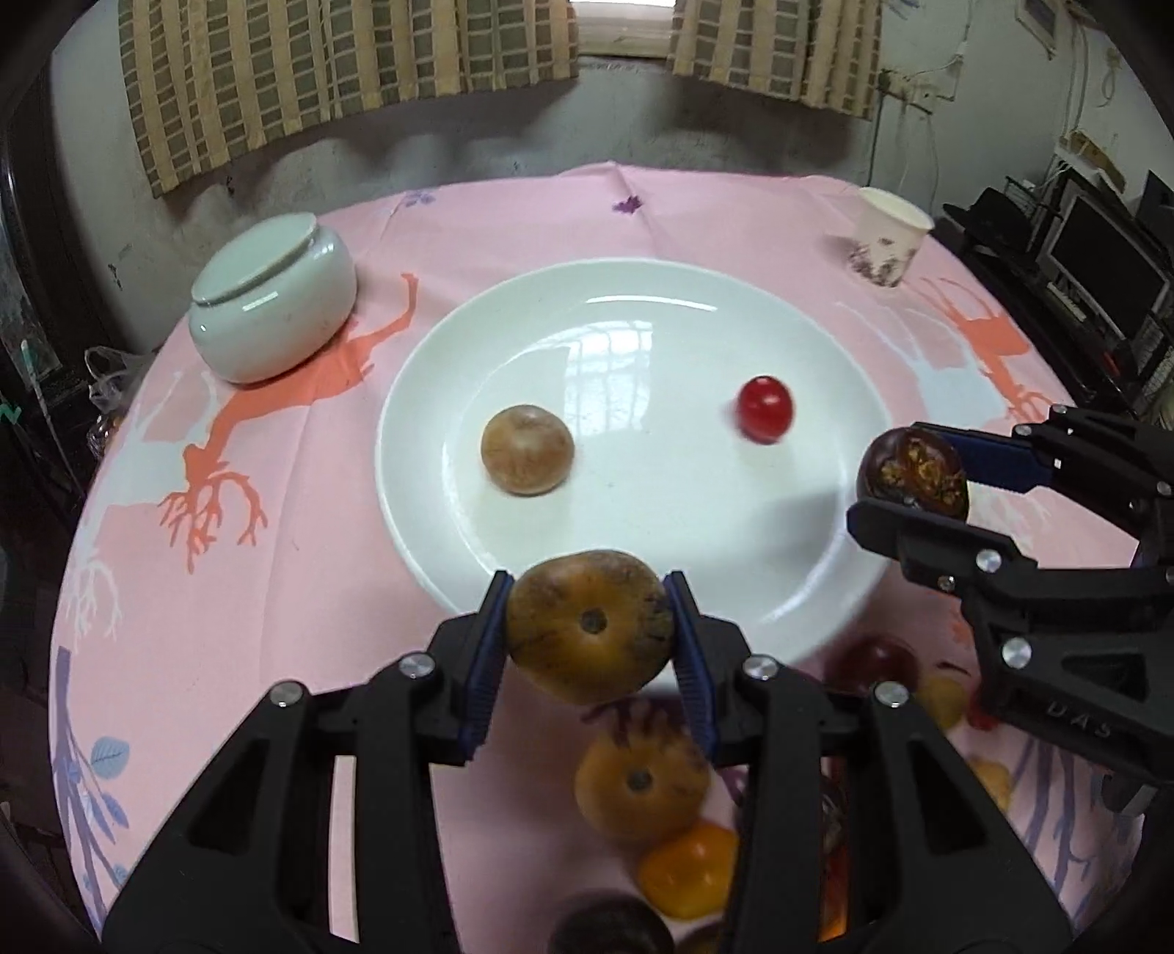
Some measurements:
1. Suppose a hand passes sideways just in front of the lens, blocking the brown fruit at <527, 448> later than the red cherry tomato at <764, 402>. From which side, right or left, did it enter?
right
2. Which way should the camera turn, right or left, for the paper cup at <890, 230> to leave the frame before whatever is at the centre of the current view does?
left
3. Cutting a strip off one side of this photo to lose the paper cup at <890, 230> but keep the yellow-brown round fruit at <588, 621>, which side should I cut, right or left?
right
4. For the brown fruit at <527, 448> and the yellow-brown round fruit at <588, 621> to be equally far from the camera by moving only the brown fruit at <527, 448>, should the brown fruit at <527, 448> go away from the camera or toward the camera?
toward the camera
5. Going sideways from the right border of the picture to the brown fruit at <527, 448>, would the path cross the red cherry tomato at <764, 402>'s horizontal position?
yes
